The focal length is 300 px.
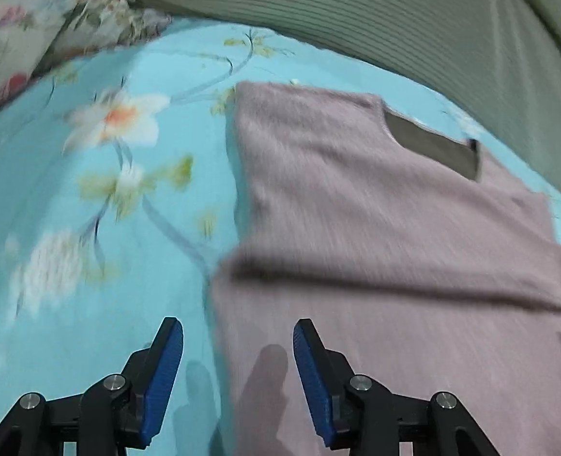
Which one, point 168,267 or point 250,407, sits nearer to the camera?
point 250,407

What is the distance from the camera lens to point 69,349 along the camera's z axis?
0.113m

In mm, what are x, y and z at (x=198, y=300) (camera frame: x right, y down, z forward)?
(-44, 39, 154)

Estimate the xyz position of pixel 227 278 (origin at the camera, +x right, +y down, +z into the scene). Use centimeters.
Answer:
(-3.0, 2.8, 16.5)

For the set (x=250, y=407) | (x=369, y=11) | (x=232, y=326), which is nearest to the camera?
(x=250, y=407)

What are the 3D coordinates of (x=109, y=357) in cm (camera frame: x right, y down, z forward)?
(-8.3, 6.4, 11.9)

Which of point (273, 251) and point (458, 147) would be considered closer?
point (273, 251)

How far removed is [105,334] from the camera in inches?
4.95

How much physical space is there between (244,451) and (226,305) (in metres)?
0.079

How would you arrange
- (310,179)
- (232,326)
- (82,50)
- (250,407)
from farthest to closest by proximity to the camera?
(82,50) > (310,179) > (232,326) > (250,407)

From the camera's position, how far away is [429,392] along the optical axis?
0.476 feet

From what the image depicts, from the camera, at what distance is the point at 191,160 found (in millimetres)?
216

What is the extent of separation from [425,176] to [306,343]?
0.657 feet

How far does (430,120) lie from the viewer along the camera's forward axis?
1.161 feet

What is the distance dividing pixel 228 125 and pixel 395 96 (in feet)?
0.812

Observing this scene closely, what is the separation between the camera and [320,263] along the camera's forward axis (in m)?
0.173

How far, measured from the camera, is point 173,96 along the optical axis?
0.259 metres

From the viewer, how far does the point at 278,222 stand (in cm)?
18.3

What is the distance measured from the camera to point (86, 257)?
147 millimetres

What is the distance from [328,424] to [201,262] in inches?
4.85

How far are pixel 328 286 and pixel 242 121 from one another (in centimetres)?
15.7

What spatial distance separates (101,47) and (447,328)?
0.482 meters

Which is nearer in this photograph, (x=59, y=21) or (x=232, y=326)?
(x=232, y=326)
